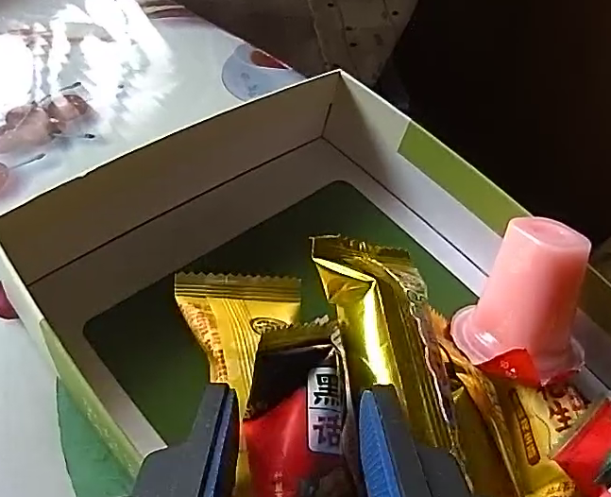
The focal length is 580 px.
Along the viewing direction, how far away is point x=602, y=203? -> 86.9 cm
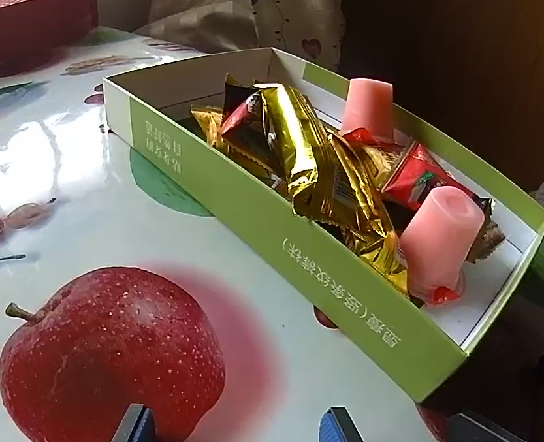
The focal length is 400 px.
Along the viewing direction, how far away is point x=445, y=260? -> 16.5 cm
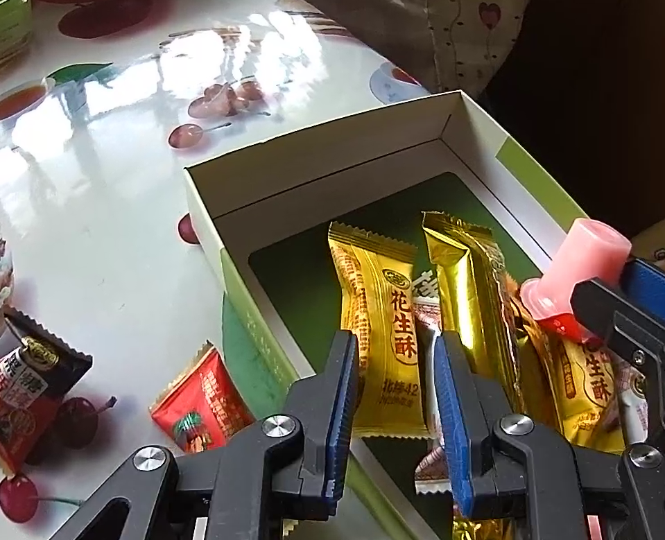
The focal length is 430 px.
Along the viewing direction, how far away is point x=421, y=539? -> 9.5 cm
